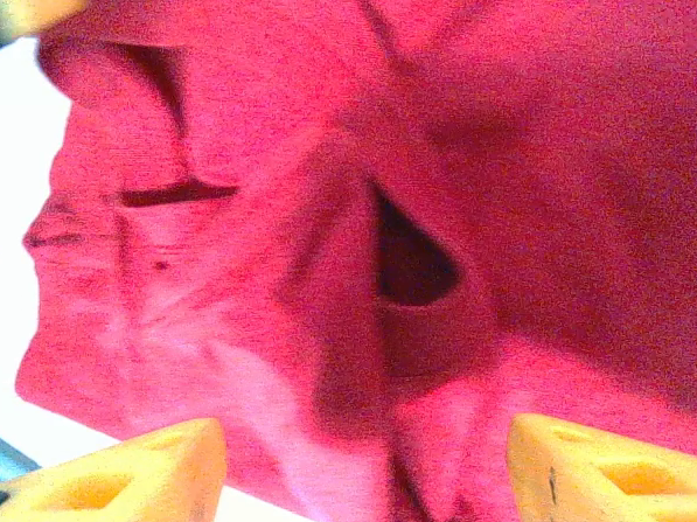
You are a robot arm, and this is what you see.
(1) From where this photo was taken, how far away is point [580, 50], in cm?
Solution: 13.5
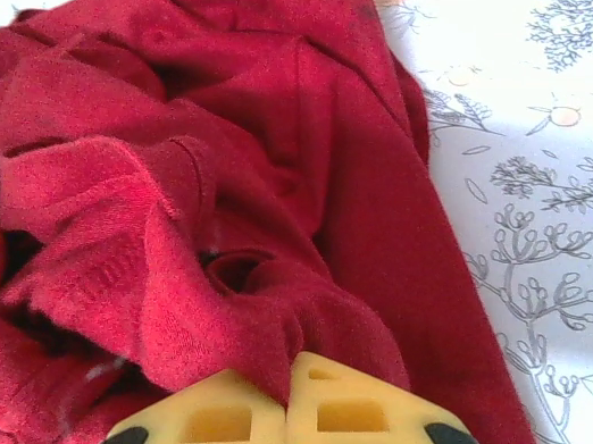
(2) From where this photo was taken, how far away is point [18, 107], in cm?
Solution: 17.6
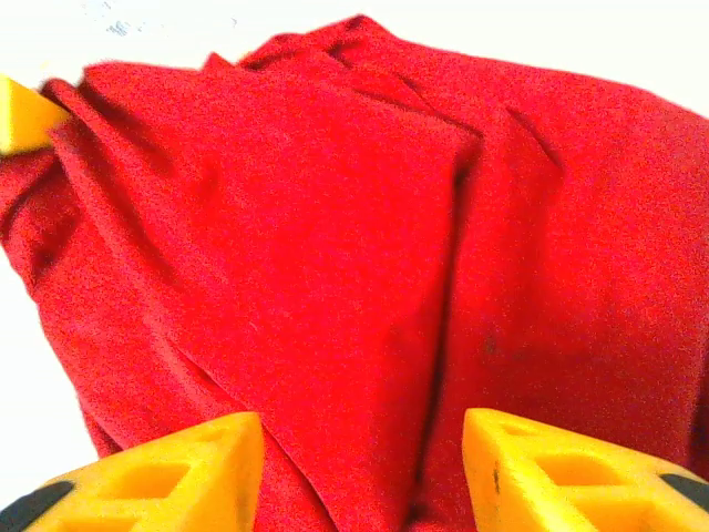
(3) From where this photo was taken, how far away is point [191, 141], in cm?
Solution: 22.1
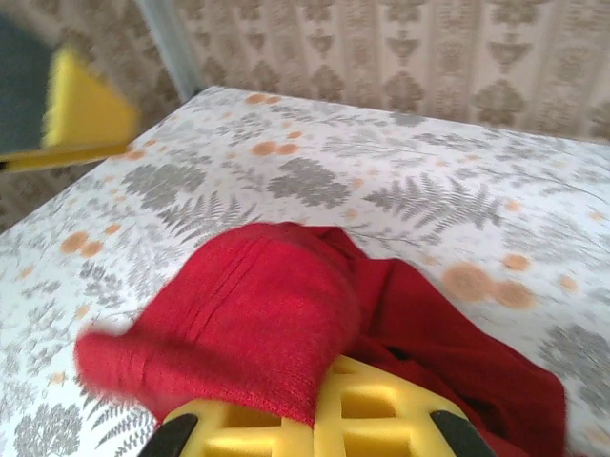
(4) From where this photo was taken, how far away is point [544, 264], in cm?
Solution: 35.5
